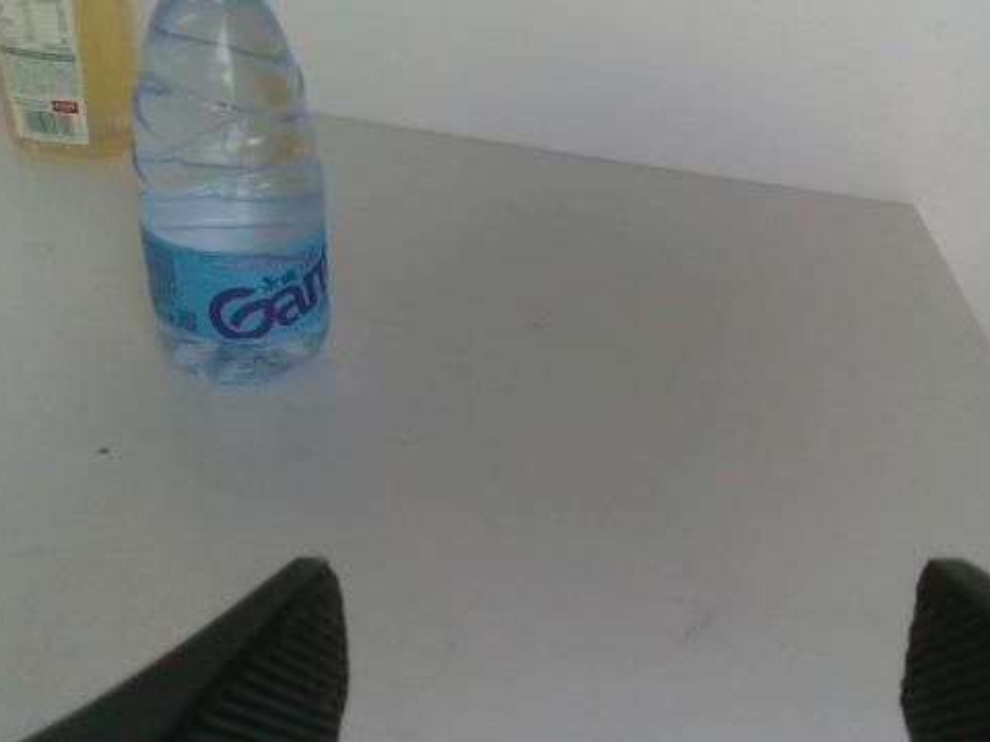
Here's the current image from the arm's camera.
To center the gripper on the bottle at (227, 167), go left or right? Format: JSON Answer: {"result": "left"}
Tell me how far into the scene the bottle at (227, 167) sits, measured from the camera. Answer in m. Format: JSON Answer: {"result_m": 0.317}
Please report the up or down distance, in the wrist camera image, between the gripper's pointing line and the bottle at (227, 167). Answer in m. Format: JSON Positive means down. Answer: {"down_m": -0.028}
